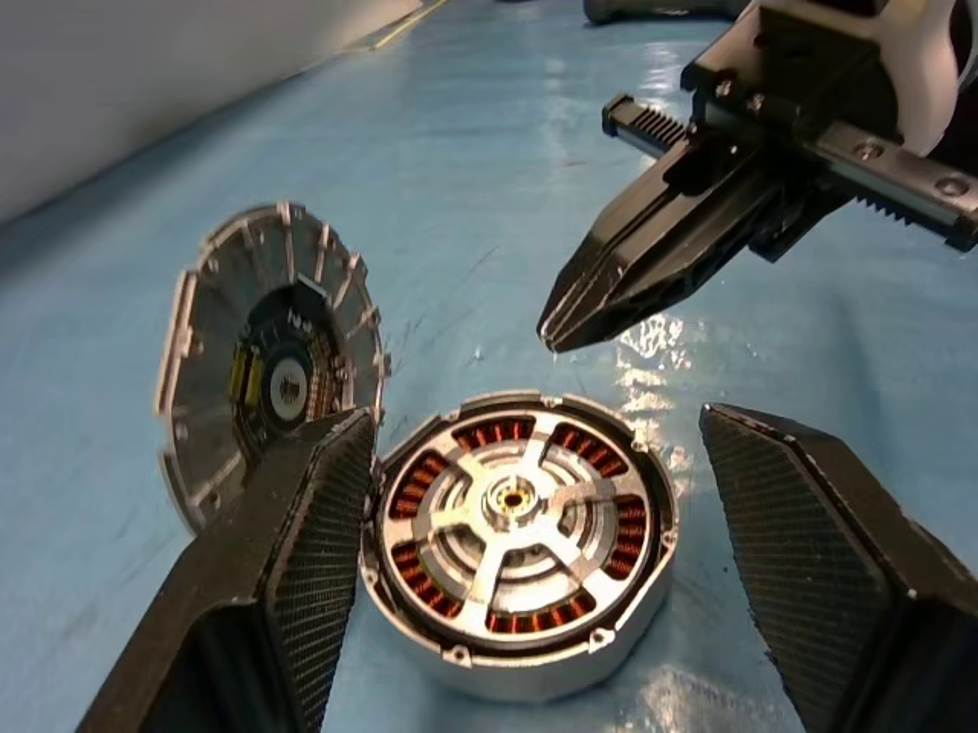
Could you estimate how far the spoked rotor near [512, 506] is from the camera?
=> About 18.1 centimeters
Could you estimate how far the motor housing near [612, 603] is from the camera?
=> About 15.4 centimeters
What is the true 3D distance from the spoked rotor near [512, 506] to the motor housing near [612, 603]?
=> About 4.1 centimeters
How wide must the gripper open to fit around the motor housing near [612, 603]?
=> About 8.6 centimeters
